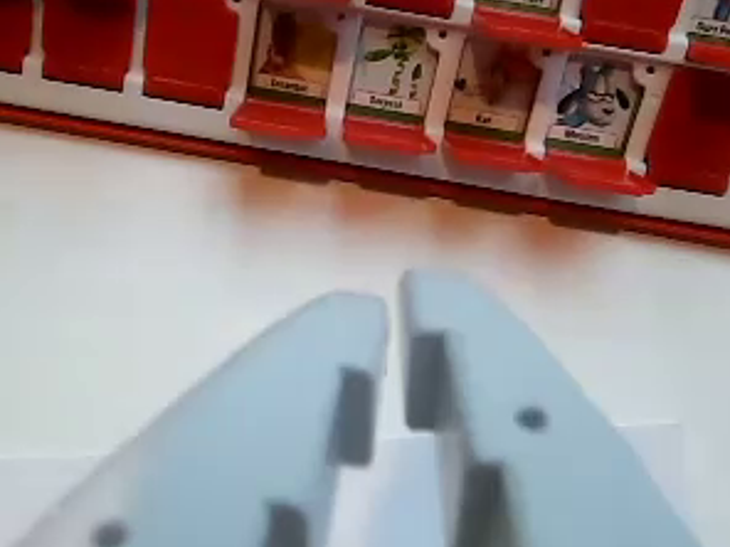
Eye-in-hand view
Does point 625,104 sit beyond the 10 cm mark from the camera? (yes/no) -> Yes
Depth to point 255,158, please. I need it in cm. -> The depth is 27.2 cm.
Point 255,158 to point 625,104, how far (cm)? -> About 11.6 cm apart.
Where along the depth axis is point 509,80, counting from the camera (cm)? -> About 26.0 cm from the camera.
